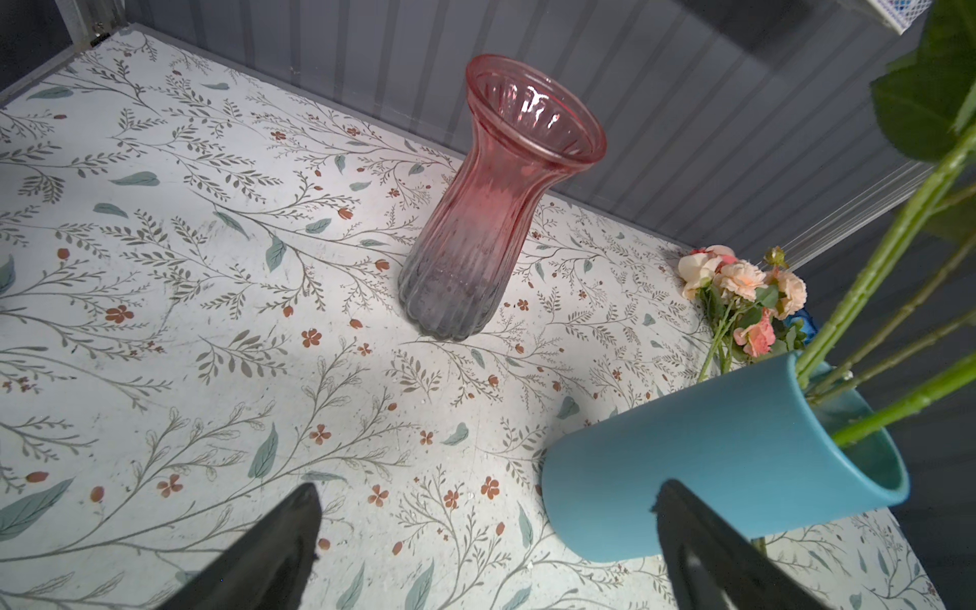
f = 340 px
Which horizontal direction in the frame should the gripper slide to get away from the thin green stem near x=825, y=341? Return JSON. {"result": "left"}
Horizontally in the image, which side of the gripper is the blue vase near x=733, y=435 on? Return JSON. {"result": "right"}
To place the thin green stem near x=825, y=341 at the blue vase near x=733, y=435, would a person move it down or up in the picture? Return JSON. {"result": "down"}
